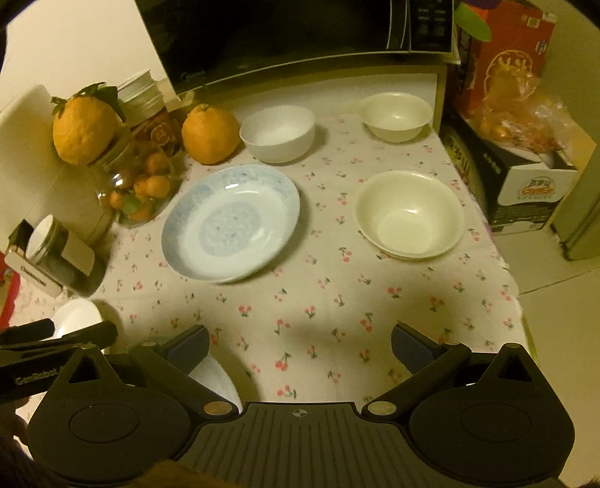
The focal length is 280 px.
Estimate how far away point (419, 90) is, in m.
0.403
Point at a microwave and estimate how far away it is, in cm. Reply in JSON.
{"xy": [205, 41], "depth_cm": 28.1}
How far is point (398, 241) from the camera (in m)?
0.284
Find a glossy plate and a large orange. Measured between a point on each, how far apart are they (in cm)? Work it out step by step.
Glossy plate: pixel (238, 217), depth: about 33.5 cm
Large orange: pixel (209, 131), depth: about 35.9 cm
Gap across the image: about 14.5 cm
Depth gap = 35.9 - 33.5 = 2.4 cm
Total distance = sqrt(gap across the image^2 + depth gap^2) = sqrt(14.5^2 + 2.4^2) = 14.7 cm
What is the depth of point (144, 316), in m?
0.290
